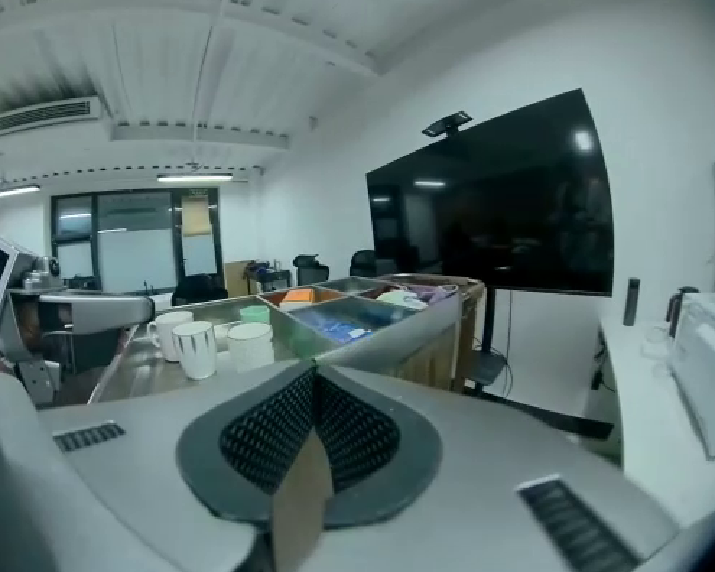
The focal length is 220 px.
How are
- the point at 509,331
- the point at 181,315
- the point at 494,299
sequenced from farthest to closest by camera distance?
the point at 494,299 > the point at 509,331 > the point at 181,315

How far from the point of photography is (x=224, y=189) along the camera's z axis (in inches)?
134.90

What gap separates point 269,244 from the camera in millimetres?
3674

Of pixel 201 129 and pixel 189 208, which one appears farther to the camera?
pixel 189 208

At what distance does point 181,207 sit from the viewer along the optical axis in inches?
122.19

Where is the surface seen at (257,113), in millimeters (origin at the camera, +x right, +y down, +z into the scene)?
(-1106, -2025, 1897)

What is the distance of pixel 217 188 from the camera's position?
3457 millimetres

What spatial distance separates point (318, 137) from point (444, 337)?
259.1 centimetres

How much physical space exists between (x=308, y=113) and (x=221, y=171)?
2.38 metres

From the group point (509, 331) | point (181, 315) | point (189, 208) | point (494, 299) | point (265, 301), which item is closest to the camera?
point (181, 315)

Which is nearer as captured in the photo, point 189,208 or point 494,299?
point 494,299

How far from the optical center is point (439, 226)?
3.413ft

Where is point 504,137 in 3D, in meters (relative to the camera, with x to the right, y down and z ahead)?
(0.609, -0.548, 0.685)

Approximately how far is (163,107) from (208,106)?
1.700 feet

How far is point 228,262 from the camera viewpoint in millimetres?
3648

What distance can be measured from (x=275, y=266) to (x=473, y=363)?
133.48 inches

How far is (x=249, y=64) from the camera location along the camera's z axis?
44.69 inches

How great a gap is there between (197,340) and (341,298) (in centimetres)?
37.1

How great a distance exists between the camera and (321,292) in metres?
0.73

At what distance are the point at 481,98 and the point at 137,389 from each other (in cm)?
199.8

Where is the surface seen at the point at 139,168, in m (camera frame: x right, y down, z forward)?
(-3.715, -1.962, 2.254)

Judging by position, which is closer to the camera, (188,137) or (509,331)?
(509,331)

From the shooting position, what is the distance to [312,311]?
21.14 inches
